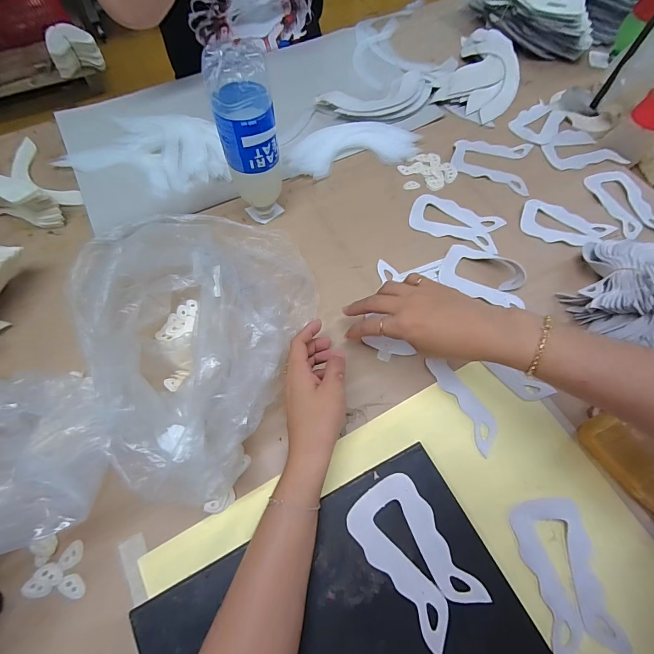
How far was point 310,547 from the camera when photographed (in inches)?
11.39

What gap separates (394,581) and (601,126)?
0.74 m

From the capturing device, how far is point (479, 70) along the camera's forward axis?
1.930 feet

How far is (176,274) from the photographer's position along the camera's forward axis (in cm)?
40.8

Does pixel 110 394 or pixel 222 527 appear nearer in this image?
pixel 110 394

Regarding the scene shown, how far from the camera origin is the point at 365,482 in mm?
339

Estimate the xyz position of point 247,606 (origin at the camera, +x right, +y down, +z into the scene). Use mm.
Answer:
(-59, 209, 261)

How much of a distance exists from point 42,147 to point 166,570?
635 millimetres

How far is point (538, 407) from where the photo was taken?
0.39m

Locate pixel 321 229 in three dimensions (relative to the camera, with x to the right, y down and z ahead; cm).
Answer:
(-0.8, -13.7, 49.1)

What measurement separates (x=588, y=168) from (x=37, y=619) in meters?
0.88

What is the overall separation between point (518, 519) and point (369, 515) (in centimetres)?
15.3

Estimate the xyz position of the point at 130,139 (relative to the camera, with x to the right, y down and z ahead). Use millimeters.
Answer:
(-307, -294, 545)

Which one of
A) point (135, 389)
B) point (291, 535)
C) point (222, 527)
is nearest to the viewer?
point (291, 535)

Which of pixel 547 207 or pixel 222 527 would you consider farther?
pixel 547 207

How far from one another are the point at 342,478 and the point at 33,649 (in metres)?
0.31

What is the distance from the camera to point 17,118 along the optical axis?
164.4 centimetres

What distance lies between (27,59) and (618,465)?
2.40 metres

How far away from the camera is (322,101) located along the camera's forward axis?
573 millimetres

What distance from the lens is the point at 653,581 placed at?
0.33 metres

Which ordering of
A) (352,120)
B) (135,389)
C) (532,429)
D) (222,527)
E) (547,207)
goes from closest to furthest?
1. (135,389)
2. (222,527)
3. (532,429)
4. (547,207)
5. (352,120)

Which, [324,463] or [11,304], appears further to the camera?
[11,304]

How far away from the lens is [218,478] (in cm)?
28.9
